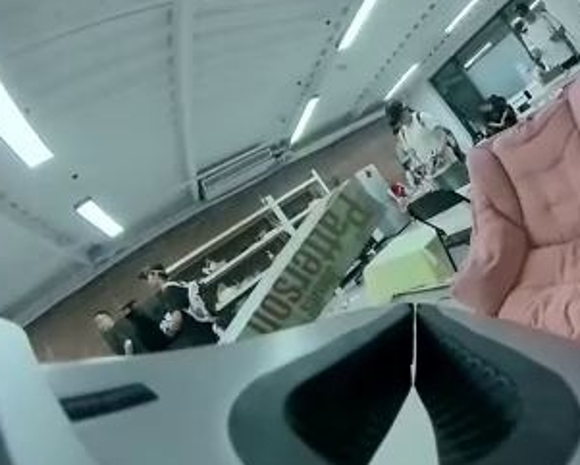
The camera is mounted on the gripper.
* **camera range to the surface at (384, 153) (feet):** 18
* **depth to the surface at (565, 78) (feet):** 5
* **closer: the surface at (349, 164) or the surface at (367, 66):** surface at (367, 66)
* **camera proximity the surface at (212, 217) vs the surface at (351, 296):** surface at (351, 296)
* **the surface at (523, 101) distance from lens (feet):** 12
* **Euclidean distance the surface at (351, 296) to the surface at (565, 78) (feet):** 13
